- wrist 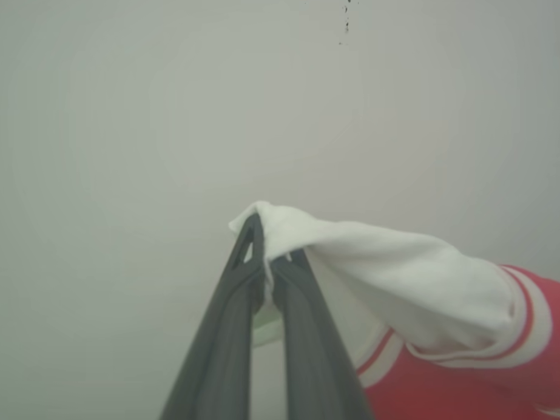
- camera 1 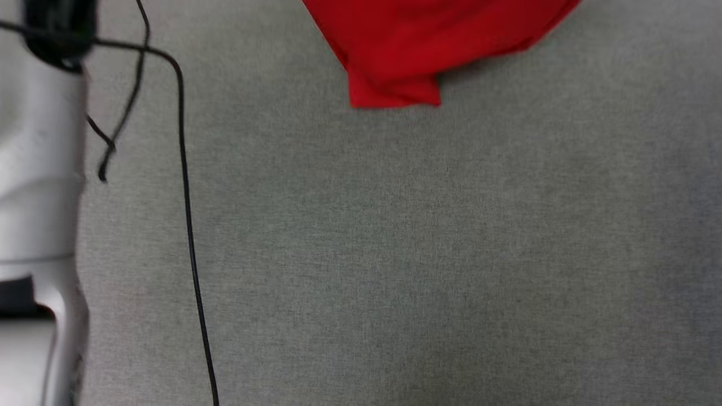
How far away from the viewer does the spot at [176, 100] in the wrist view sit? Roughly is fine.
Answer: About 326 mm
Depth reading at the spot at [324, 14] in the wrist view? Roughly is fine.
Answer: About 343 mm
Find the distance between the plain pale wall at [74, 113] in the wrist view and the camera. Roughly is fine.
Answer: About 308 mm
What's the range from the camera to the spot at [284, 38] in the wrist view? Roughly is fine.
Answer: About 340 mm
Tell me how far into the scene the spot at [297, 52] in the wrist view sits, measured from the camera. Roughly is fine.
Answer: About 344 mm
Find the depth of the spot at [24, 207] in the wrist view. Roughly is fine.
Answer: About 316 mm
